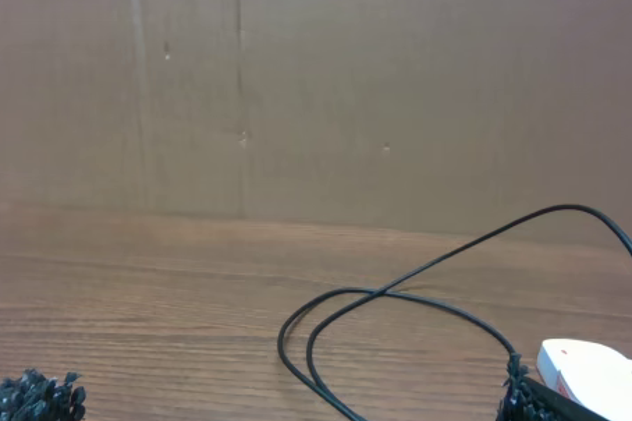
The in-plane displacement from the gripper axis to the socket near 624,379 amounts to 21.1 cm to the right and 12.8 cm down.
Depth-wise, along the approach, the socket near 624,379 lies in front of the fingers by 14.6 cm.
